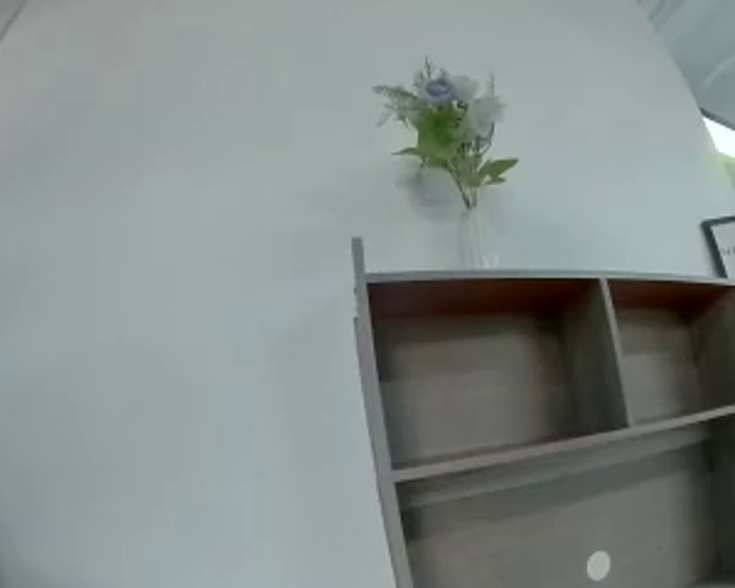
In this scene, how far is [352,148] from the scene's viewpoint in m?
0.608

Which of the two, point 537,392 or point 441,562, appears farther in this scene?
point 537,392

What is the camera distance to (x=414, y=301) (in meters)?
0.456

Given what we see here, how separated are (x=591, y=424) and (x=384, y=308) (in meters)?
0.314

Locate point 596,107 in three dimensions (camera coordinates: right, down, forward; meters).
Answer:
(0.434, -0.426, 0.696)

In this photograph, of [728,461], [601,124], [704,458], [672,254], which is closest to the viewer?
[728,461]

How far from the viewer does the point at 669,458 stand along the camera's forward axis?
42.2cm

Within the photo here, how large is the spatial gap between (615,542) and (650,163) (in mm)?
748

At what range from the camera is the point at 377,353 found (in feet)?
1.598

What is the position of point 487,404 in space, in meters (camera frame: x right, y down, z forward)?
(0.156, 0.142, 0.459)

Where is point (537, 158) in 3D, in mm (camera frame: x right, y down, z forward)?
(276, -251, 624)

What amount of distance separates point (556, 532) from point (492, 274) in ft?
1.203

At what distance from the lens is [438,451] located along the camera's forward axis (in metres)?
0.437

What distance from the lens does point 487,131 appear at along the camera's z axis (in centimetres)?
47.4

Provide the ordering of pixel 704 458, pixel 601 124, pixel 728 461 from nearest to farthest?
pixel 728 461 → pixel 704 458 → pixel 601 124

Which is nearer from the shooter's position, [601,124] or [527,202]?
[527,202]

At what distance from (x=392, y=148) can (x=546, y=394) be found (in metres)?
0.445

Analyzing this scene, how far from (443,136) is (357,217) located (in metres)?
0.165

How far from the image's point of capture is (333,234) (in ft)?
1.802

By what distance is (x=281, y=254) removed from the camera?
53.7 cm

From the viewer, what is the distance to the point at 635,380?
1.555ft

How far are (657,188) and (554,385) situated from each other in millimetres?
500

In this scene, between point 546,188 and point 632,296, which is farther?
point 546,188
